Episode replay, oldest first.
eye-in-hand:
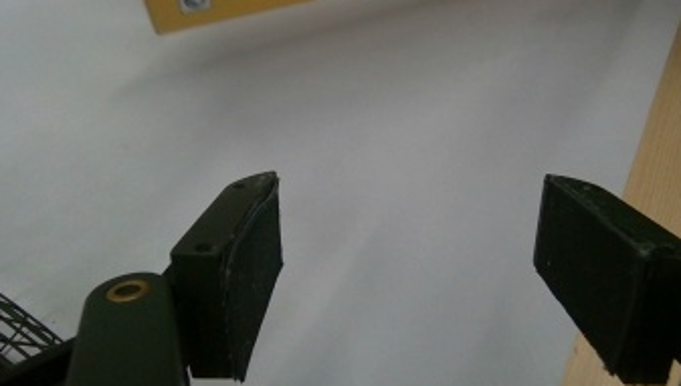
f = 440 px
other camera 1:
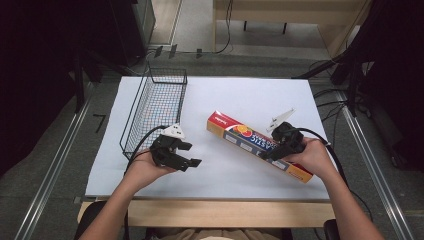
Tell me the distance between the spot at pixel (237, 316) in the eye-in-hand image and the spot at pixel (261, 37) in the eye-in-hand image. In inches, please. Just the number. 7.5
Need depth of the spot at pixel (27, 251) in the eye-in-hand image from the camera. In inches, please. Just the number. 7.0
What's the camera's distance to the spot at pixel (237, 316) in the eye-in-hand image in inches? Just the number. 3.0
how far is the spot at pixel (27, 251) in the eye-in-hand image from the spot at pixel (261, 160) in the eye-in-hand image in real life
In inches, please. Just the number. 3.9
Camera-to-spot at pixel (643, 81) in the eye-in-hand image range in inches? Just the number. 10.0
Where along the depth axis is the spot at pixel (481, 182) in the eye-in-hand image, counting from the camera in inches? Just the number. 8.5
